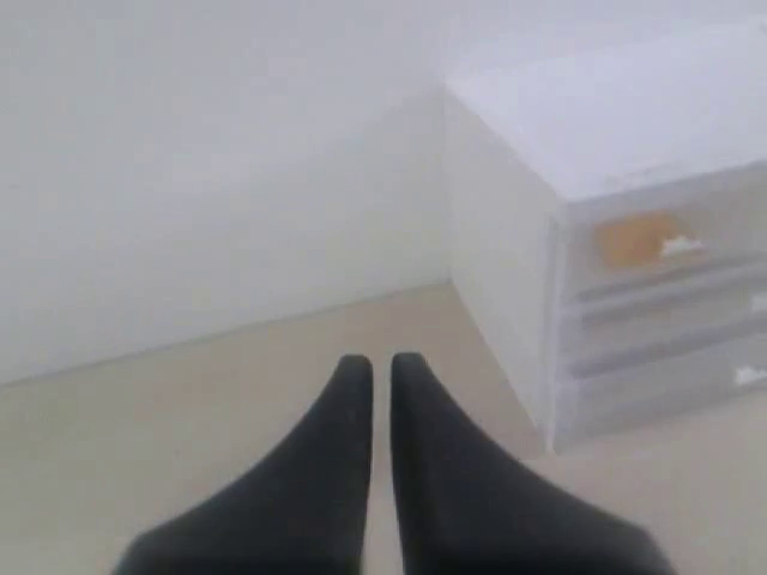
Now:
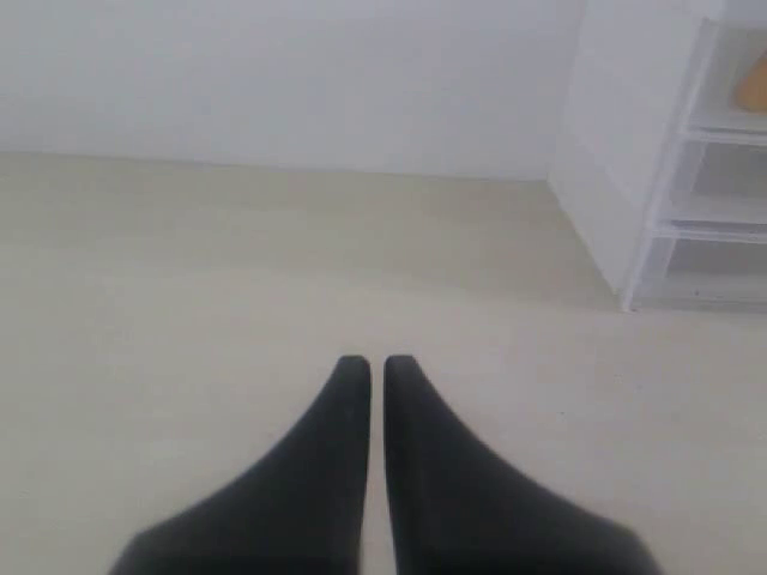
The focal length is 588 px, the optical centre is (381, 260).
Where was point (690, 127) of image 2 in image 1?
[564, 303]
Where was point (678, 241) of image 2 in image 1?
[579, 389]
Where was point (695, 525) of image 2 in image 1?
out of view
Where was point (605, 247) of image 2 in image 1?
[518, 382]
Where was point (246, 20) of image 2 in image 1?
[113, 228]
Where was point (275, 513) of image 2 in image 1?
on the gripper
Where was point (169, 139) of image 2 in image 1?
[65, 349]
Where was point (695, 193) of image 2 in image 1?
[583, 348]
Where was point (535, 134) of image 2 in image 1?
[429, 249]
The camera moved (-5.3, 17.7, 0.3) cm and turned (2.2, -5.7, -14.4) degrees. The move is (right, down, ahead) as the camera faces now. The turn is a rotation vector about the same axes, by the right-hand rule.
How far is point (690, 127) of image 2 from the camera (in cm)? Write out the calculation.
Same point in image 1: (564, 303)
Lens distortion: small
With the camera's turn undone = (564, 303) rotated by (-2.2, 5.7, 14.4) degrees = (611, 381)
Shift in y = 381 - 127 = 254 px
Pixels from centre = 381 - 260 = 121 px
Depth = (focal length * move down - pixels from centre * move ahead) / shift = (588 * 17.7 - 121 * 0.3) / 254 = (10407.6 - 36.3) / 254 = 10371.3 / 254 = 40.8 cm
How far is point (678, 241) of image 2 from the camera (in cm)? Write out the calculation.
Same point in image 1: (579, 389)
Lens distortion: small
With the camera's turn undone = (579, 389) rotated by (-2.2, 5.7, 14.4) degrees = (605, 473)
Shift in y = 473 - 241 = 232 px
Pixels from centre = 473 - 260 = 213 px
Depth = (focal length * move down - pixels from centre * move ahead) / shift = (588 * 17.7 - 213 * 0.3) / 232 = (10407.6 - 63.9) / 232 = 10343.7 / 232 = 44.6 cm
